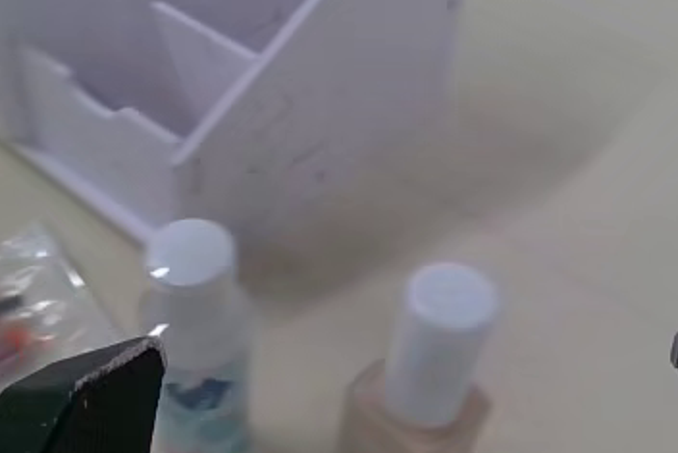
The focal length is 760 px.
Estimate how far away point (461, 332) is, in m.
0.184
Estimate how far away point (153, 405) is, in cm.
9.7
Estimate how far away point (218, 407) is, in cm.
22.5
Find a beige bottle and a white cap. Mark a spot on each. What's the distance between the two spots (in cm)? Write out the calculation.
Beige bottle: at (417, 407), depth ~ 20.8 cm
White cap: at (451, 307), depth ~ 18.5 cm
Gap across the image ~ 2.9 cm
Depth gap = 20.8 - 18.5 = 2.3 cm
Total distance = sqrt(gap across the image**2 + depth gap**2) = sqrt(2.9**2 + 2.3**2) = 3.7 cm
